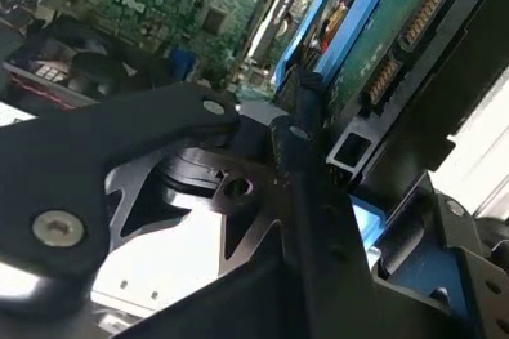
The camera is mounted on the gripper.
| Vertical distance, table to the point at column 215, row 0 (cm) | 2.1 |
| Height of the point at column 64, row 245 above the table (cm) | 40.2 |
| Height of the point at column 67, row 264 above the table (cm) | 40.5 |
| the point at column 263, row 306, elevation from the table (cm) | 40.0 |
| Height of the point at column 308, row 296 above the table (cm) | 40.2 |
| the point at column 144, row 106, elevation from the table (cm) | 36.4 |
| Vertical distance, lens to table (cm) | 45.1 |
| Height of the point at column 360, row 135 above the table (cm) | 34.5 |
